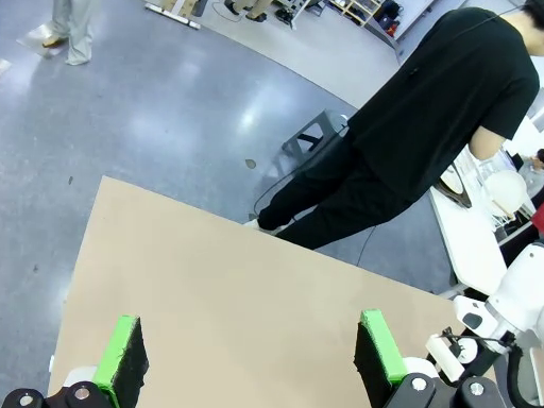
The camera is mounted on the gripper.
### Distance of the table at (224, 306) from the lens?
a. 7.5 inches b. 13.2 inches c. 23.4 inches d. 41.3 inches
c

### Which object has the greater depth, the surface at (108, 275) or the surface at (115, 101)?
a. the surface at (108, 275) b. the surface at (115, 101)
b

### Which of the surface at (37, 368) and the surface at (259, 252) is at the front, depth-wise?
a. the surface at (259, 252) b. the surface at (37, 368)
a

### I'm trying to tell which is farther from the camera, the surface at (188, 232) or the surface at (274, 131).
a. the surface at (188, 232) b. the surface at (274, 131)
b

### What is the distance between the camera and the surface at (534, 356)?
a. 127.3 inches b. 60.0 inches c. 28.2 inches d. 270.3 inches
b

